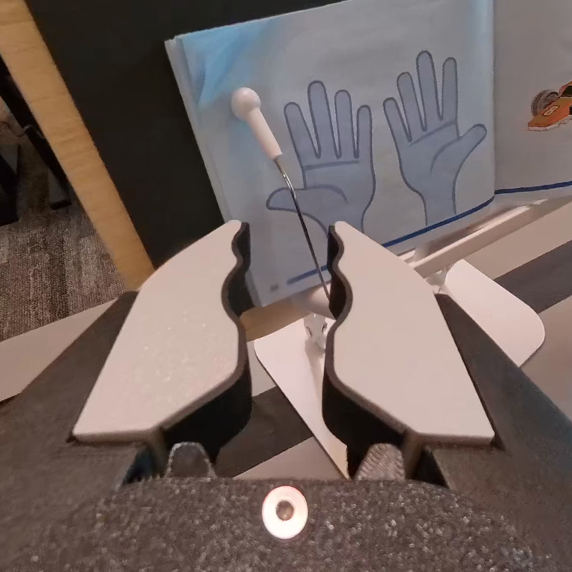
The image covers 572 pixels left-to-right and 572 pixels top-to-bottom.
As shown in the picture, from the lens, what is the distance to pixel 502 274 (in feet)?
1.231

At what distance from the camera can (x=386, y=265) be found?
10.3cm

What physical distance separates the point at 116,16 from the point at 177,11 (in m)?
0.018

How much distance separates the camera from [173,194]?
133 millimetres

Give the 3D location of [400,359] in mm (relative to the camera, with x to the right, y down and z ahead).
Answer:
(23, 14, 77)

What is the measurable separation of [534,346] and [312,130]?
0.299 meters

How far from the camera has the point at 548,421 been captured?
6.7cm

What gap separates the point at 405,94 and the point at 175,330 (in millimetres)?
127

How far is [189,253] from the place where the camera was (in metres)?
0.106

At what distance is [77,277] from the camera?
4.306ft

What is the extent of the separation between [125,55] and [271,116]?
1.97 inches

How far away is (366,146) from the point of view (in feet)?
0.481

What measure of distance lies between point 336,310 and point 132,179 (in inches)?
3.24

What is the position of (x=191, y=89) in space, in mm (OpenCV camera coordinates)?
(-31, -65, 119)

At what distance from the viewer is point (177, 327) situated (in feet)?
0.274

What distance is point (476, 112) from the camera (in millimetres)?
156

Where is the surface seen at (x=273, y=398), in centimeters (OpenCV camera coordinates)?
(-1.0, 9.1, 32.0)
